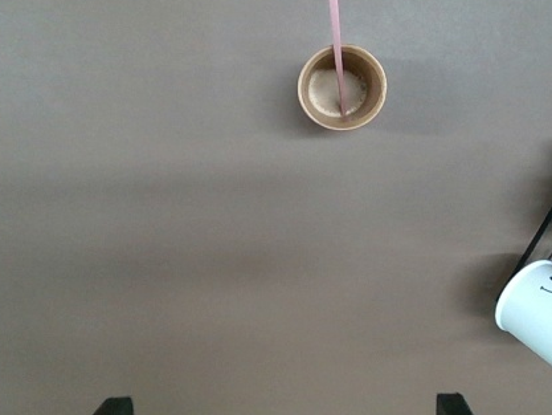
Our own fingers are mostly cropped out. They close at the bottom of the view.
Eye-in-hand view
How far would my fingertips travel in a straight line to get to the cup located at (547,309)? -> Something like 42.4 cm.
